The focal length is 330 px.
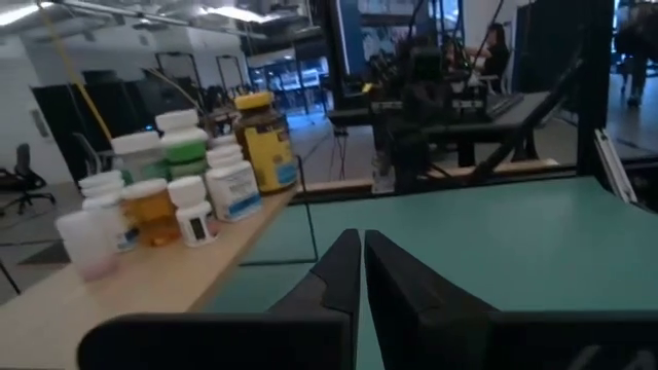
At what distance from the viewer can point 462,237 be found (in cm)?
54.3

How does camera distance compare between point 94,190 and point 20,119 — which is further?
point 20,119

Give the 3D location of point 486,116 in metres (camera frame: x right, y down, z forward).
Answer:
(0.482, -0.223, 1.034)

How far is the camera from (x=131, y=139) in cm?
37.9

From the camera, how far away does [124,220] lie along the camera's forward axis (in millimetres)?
347

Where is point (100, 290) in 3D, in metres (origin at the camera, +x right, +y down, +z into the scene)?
(-0.203, 0.089, 0.288)

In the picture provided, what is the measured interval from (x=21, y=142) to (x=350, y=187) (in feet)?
17.344

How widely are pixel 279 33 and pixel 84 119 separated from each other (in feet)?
9.432

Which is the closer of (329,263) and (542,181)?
(329,263)

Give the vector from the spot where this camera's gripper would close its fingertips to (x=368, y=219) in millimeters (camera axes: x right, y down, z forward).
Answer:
(63, 43, 557)

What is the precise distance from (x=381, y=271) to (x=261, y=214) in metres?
0.335

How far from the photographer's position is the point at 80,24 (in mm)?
4316

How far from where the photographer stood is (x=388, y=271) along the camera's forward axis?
0.249ft

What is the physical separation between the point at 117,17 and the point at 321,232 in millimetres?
5352

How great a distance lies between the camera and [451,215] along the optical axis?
623 millimetres

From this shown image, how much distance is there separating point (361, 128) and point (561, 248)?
935mm

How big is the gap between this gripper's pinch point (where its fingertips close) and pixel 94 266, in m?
0.306

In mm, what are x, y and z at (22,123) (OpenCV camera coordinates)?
(-3963, -823, 4216)

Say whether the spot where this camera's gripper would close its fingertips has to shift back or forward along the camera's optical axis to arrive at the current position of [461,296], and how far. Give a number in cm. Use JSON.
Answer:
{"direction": "back", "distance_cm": 4.7}

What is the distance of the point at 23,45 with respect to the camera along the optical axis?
4167 mm

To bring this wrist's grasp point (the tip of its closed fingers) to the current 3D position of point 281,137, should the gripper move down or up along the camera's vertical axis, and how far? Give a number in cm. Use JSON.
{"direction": "up", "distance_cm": 8.8}

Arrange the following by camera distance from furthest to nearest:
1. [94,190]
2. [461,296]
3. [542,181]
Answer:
[542,181]
[94,190]
[461,296]

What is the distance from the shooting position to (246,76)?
5008 millimetres

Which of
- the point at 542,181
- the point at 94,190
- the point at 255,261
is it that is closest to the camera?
the point at 94,190

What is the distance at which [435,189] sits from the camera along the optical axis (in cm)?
74.4

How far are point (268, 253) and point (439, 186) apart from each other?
0.398 metres

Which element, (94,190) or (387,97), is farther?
(387,97)
